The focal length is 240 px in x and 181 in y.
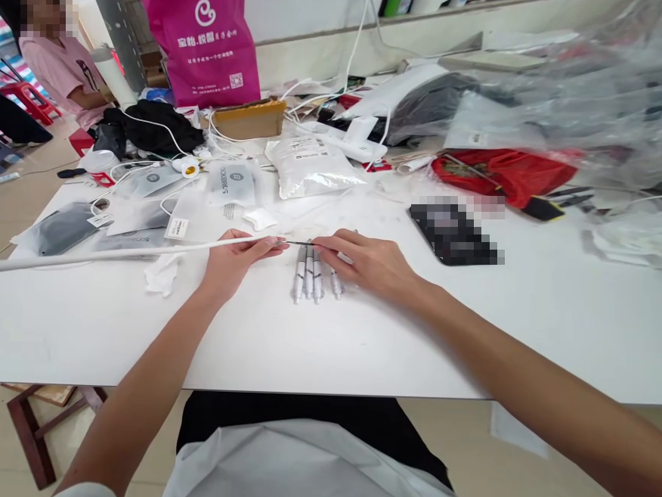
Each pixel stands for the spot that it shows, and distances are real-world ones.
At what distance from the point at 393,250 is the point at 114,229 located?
0.495 meters

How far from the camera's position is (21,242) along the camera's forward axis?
294mm

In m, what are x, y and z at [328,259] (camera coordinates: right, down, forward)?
(-0.007, 0.021, 0.369)

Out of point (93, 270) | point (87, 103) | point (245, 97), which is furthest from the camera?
point (87, 103)

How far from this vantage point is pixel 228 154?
21.99 inches

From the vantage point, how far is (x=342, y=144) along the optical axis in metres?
0.613

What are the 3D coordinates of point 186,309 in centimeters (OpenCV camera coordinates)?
(-18.2, 10.7, 26.5)

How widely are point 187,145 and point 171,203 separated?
0.274 metres

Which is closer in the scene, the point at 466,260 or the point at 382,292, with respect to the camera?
the point at 382,292

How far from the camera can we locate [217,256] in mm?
301

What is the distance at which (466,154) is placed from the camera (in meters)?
0.628

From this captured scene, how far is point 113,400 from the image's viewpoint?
0.193m

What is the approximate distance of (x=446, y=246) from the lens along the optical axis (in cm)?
51.3

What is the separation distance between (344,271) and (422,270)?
0.581 feet

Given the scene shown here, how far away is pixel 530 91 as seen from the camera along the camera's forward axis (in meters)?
0.728

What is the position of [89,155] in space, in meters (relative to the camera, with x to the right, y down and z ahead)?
(-0.551, -0.302, 0.404)

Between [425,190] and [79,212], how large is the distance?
0.727 m

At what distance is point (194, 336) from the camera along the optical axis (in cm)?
26.6

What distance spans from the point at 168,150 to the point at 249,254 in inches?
20.50

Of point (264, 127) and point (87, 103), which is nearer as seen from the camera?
point (264, 127)

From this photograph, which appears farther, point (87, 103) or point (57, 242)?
point (87, 103)

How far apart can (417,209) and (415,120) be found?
256 mm

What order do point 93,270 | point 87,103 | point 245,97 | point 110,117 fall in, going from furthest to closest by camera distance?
1. point 87,103
2. point 245,97
3. point 110,117
4. point 93,270
